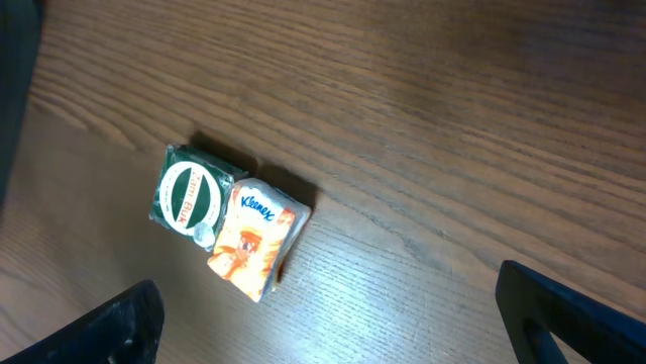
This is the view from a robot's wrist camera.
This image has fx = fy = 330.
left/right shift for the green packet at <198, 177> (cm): left 9
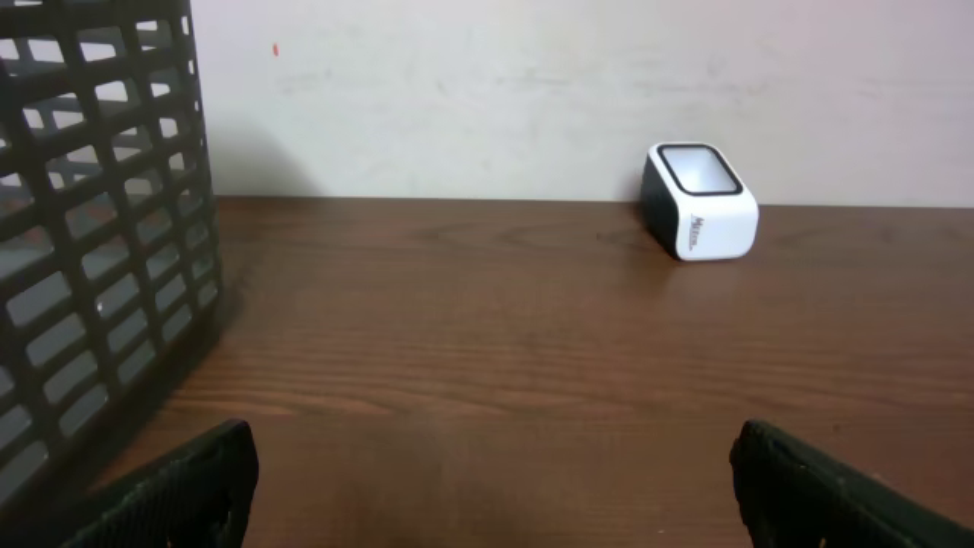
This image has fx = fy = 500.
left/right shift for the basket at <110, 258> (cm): left 20
